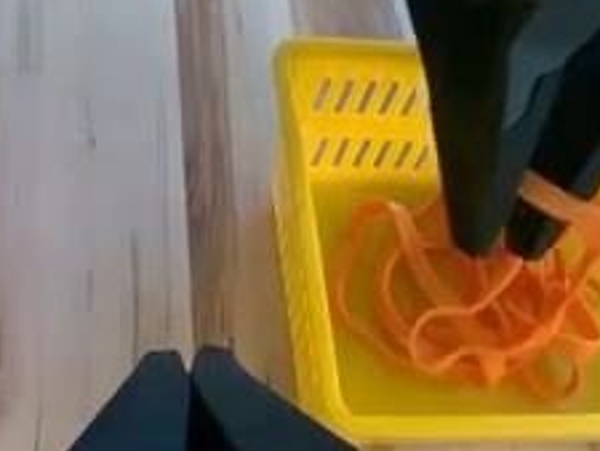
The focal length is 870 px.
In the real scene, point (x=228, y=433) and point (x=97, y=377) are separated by 0.174 m, point to point.
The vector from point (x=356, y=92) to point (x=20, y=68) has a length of 0.113 m.
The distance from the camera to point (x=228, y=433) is 0.080 m.
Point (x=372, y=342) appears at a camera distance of 0.269 m.
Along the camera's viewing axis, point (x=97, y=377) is 0.244 m out.
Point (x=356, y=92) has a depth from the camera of 0.267 m.
